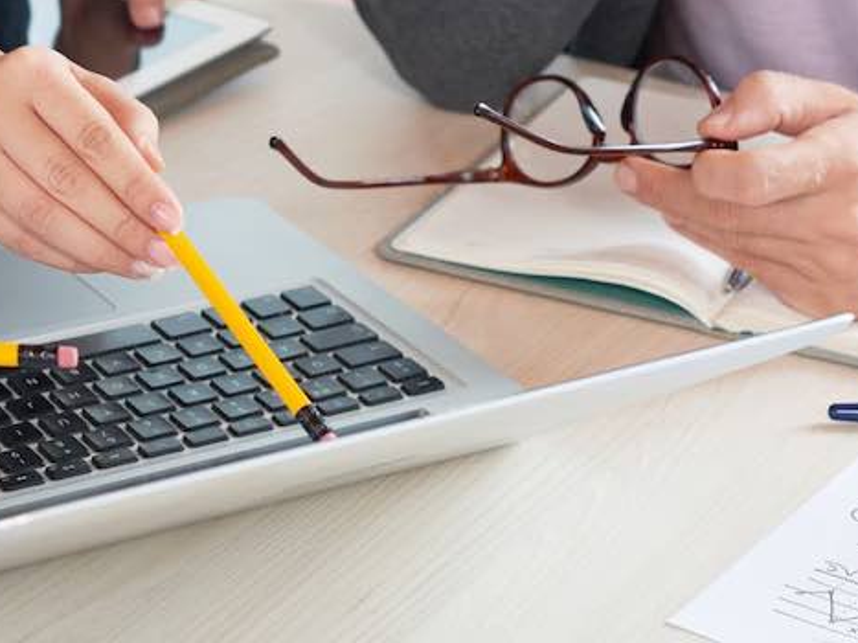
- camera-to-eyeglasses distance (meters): 1.30
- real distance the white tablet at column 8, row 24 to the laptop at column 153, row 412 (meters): 0.37
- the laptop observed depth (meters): 1.10
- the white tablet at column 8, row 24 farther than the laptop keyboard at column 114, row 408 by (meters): 0.33
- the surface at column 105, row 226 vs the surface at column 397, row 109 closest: surface at column 105, row 226
